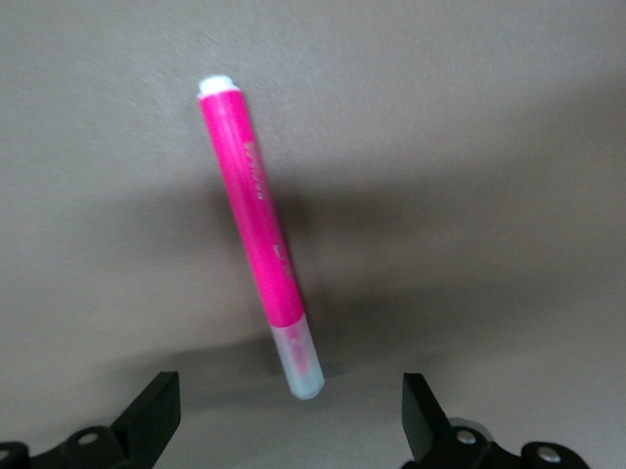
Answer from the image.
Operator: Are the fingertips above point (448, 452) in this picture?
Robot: yes
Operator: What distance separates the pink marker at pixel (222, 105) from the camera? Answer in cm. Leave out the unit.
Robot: 12.9
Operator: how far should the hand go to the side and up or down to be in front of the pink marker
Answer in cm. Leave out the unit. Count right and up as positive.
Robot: [-2.2, +11.1]
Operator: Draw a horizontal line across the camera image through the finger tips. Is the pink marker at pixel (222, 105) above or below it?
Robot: above
